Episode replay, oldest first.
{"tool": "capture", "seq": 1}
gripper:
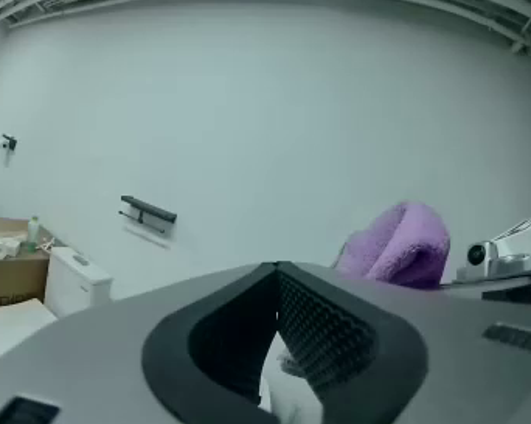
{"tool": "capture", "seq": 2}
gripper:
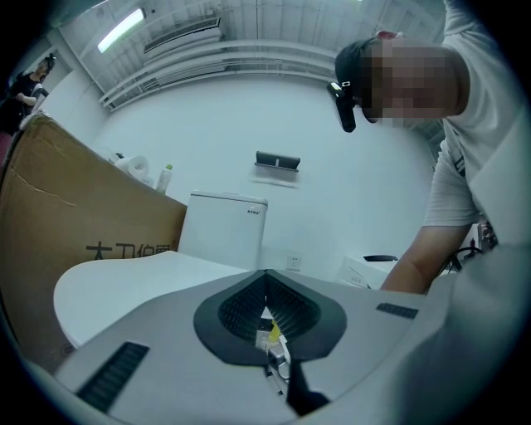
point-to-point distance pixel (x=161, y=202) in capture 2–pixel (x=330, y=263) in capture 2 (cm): 92.4
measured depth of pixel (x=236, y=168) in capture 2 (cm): 83.9
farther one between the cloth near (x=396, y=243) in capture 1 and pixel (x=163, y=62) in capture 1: pixel (x=163, y=62) in capture 1
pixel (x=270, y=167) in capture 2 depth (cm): 83.6
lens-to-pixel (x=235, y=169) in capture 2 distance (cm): 83.8
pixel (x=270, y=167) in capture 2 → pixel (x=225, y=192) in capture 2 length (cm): 35.3
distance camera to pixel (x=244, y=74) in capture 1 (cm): 110.4
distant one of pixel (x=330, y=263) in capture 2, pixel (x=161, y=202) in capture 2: pixel (x=330, y=263) in capture 2
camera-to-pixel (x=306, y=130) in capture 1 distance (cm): 104.3
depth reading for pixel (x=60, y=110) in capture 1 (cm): 134.5
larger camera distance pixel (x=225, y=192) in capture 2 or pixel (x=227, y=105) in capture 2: pixel (x=227, y=105) in capture 2
